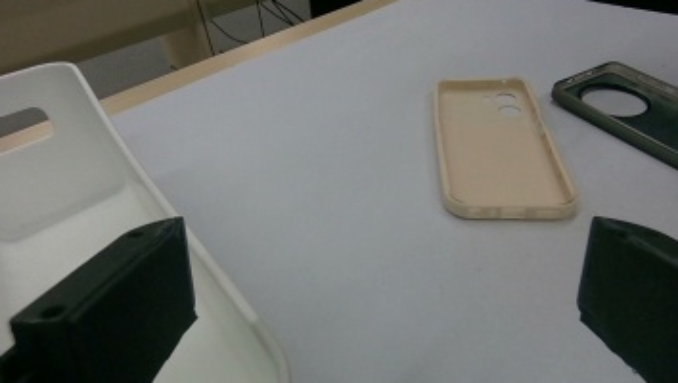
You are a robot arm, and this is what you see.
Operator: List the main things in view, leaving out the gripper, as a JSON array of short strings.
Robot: ["white bin", "beige phone case", "dark phone case", "table", "cables"]
Operator: I'd like the distance from the camera to the white bin near column 41, row 175. No need to be exact.
Robot: 27 centimeters
Operator: Report the depth value at the beige phone case near column 502, row 150. No need to be exact.
Robot: 31 centimeters
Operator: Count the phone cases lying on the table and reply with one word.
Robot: Two
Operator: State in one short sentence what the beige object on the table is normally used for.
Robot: It is used to protect a phone from scratches and drops.
